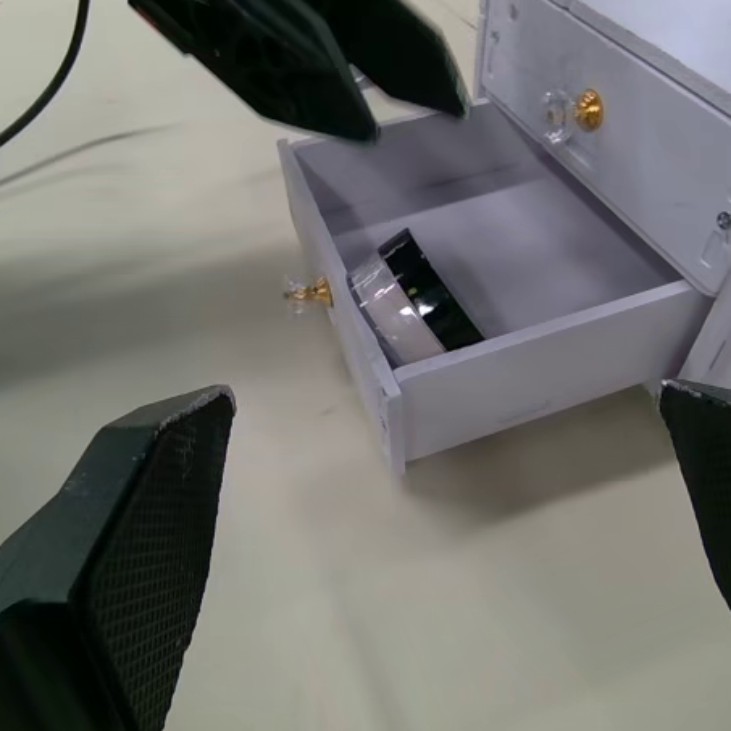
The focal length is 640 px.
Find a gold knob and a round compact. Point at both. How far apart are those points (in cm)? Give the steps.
Gold knob: pixel (589, 110), depth ≈ 22.6 cm
Round compact: pixel (413, 312), depth ≈ 21.2 cm
Difference across the image ≈ 9.7 cm
Depth difference = 22.6 - 21.2 = 1.4 cm
Distance = √(difference across the image² + depth difference²) = √(9.7² + 1.4²) = 9.8 cm
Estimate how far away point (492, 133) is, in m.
0.308
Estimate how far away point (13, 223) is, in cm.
34.0
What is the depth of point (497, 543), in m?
0.219
